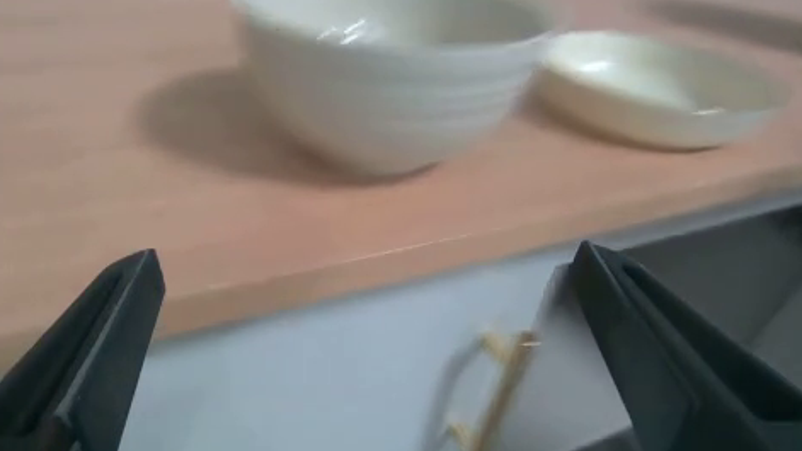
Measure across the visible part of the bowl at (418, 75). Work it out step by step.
Physical size ≈ 11.1 cm
Endpoints: (252, 75), (530, 75)
Apparent size = 530 - 252 = 278 px
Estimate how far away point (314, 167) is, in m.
0.249
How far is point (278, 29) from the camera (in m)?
0.196
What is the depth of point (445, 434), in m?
0.382
